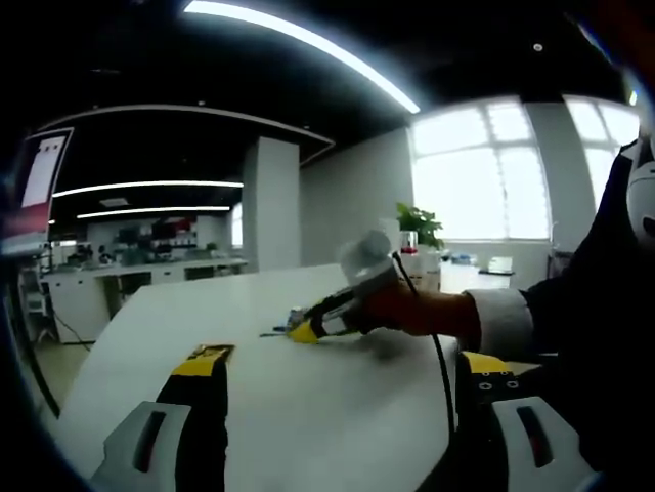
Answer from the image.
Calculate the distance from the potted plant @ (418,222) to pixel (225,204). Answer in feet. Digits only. 17.2
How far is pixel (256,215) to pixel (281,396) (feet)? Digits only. 9.5
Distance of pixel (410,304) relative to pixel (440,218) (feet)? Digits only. 8.4
